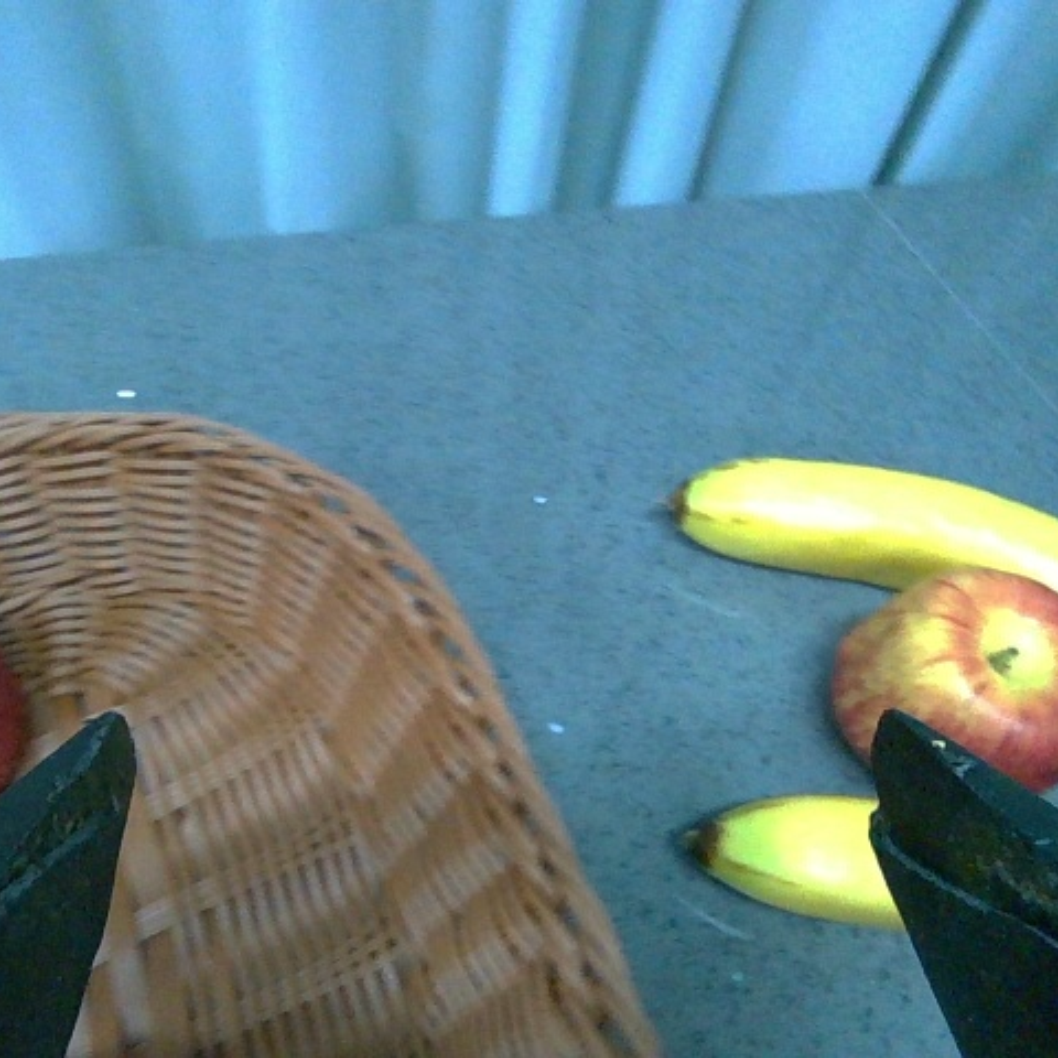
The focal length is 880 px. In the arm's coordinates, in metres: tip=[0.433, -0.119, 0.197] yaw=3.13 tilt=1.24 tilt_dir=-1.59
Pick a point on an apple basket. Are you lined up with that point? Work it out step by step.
Apple basket: pixel (349, 880)
Where the gripper would land if lowered vertically: (419, 1031)
Error right in the image ≈ -0.019 m
Error up in the image ≈ 0.039 m
Image right, in the arm's axes = (cos(yaw), sin(yaw)) = (cos(3.13), sin(3.13)) = (-1.000, 0.012)
Image up, in the arm's axes = (-sin(yaw), cos(yaw)) = (-0.012, -1.000)
Move = error right × image right + error up × image up = -0.019 × (-1.000, 0.012) + 0.039 × (-0.012, -1.000) = (0.019, -0.039) m
Target = tip + move = (0.433, -0.119) + (0.019, -0.039) = (0.452, -0.158) m
Length of the move = √(0.019² + (-0.039)²) = 0.043 m
Lined up (within 0.02 m)? 0.043 ≥ 0.02, so no
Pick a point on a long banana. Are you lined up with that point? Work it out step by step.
Long banana: pixel (882, 527)
Where the gripper would land if lowered vertically: (419, 1031)
Error right in the image ≈ 0.162 m
Error up in the image ≈ 0.157 m
Image right, in the arm's axes = (cos(yaw), sin(yaw)) = (cos(3.13), sin(3.13)) = (-1.000, 0.012)
Image up, in the arm's axes = (-sin(yaw), cos(yaw)) = (-0.012, -1.000)
Move = error right × image right + error up × image up = 0.162 × (-1.000, 0.012) + 0.157 × (-0.012, -1.000) = (-0.164, -0.155) m
Target = tip + move = (0.433, -0.119) + (-0.164, -0.155) = (0.269, -0.274) m
Length of the move = √((-0.164)² + (-0.155)²) = 0.226 m
Lined up (within 0.02 m)? 0.226 ≥ 0.02, so no
